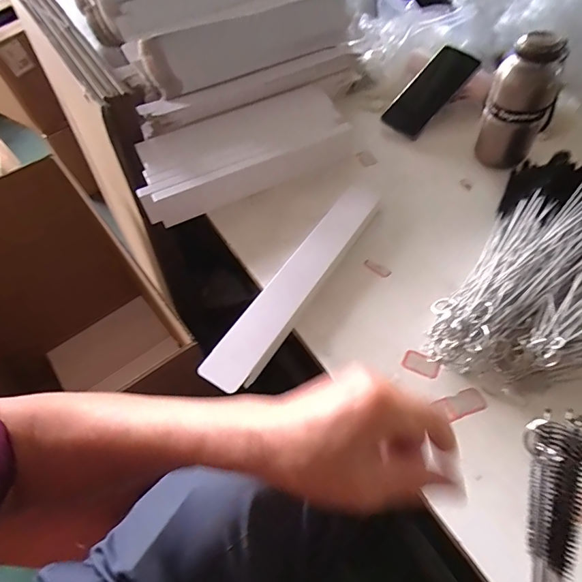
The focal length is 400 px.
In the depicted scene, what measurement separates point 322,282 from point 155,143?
1.121ft

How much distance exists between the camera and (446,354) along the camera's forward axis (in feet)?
1.337

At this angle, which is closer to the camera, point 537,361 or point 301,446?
point 301,446

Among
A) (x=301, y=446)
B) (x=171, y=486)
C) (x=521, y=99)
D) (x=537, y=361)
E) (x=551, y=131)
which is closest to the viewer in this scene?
(x=301, y=446)

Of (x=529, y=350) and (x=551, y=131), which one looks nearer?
(x=529, y=350)

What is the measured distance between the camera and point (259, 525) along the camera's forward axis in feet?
1.287

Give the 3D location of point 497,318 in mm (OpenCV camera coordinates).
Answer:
(203, 27, 398)

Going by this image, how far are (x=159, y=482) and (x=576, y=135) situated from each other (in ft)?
2.456

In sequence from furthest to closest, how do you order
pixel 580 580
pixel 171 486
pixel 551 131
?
1. pixel 551 131
2. pixel 171 486
3. pixel 580 580

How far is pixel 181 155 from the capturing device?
58.2 centimetres

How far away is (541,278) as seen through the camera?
419 millimetres

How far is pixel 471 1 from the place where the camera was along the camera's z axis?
65.3 centimetres

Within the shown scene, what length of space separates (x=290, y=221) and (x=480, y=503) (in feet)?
1.334

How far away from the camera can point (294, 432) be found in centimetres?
25.3

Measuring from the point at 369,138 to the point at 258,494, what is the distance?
53.2 cm

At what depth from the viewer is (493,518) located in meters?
0.343

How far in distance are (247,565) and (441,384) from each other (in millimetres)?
256

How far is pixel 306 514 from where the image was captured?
15.90 inches

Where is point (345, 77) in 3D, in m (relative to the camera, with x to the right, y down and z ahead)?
(0.093, -0.369, 0.699)

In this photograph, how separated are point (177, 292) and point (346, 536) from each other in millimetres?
802

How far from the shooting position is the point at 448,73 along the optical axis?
63.7 centimetres

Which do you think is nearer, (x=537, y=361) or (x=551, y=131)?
(x=537, y=361)

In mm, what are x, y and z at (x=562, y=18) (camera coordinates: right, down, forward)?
(382, -383, 570)
